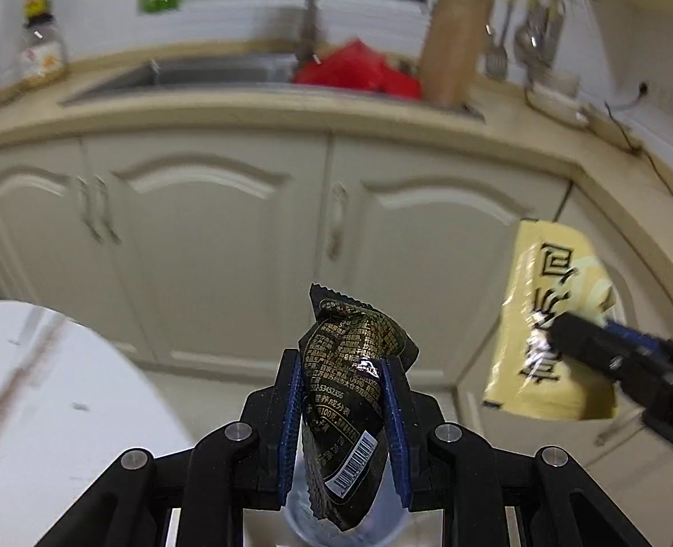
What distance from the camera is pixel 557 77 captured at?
766 millimetres

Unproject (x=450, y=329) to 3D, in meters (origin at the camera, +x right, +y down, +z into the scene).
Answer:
(0.298, 0.145, 0.914)

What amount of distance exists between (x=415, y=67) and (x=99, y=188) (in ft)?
2.74

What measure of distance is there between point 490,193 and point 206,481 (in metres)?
0.68

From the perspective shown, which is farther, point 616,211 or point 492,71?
point 492,71

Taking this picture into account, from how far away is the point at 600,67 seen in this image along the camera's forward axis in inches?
34.60

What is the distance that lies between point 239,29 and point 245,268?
0.75 meters

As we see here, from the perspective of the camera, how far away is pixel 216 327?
0.91m

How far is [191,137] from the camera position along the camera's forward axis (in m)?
0.55

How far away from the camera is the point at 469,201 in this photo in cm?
64.4

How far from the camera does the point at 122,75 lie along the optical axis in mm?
702

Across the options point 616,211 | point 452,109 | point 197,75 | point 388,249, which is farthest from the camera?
point 197,75

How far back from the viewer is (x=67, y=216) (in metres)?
0.65

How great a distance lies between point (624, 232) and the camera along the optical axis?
17.18 inches

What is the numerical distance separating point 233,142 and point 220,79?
0.46 meters

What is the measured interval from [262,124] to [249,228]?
221mm

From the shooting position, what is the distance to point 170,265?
75.7cm

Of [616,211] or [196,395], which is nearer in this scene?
[616,211]

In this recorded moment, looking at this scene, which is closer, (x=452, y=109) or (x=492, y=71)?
(x=452, y=109)

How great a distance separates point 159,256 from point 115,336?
425 mm

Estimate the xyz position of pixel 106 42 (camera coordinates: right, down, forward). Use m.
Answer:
(-0.771, -0.774, 0.850)

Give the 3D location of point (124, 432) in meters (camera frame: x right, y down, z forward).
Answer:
(-0.165, 0.123, 0.228)

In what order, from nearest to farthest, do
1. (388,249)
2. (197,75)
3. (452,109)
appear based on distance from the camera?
(452,109), (388,249), (197,75)
